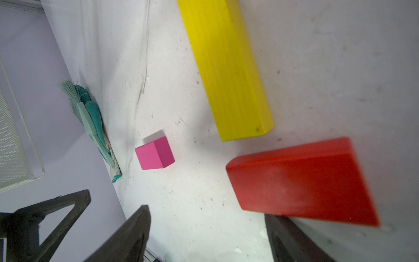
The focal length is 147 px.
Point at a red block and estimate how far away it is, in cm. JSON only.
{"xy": [301, 179], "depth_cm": 6.5}
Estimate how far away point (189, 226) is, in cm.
17.7
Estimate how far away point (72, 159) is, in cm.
43.3
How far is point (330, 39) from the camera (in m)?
0.057
